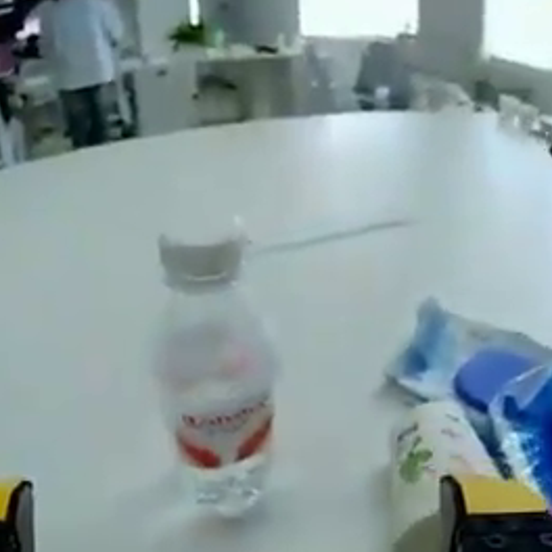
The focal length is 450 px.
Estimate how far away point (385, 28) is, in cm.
283.8
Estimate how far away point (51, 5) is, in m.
2.008
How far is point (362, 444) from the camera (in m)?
0.280
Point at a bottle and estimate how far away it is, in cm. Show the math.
Position in the image: (212, 356)
Endpoints: (158, 379), (274, 369)
Apparent size = √((274 − 158)² + (379 − 369)²) = 116 px
Actual size ≈ 4.8 cm
Distance = focal length × actual size / apparent size = 450 × 4.8 / 116 = 18.6 cm
